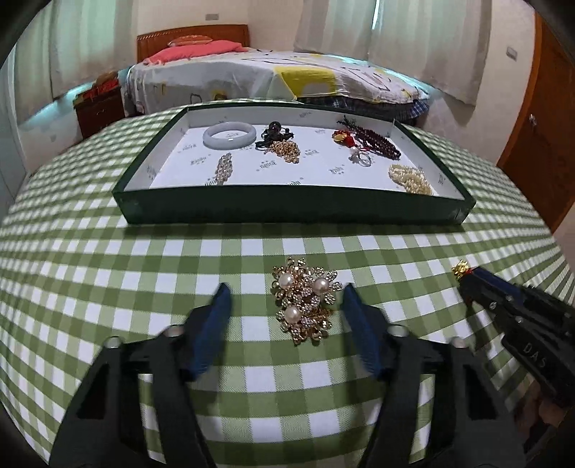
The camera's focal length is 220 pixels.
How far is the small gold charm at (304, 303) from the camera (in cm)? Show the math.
Physical size: about 3.5 cm
Opposite edges: (274, 294), (332, 311)
Size in the image = sqrt((332 - 274)^2 + (311 - 294)^2) = 60 px
Depth = focal length * physical size / size in the image = 220 * 3.5 / 60 = 12.8 cm
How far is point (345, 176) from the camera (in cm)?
21.9
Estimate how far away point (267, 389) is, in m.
0.091
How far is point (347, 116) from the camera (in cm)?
29.7
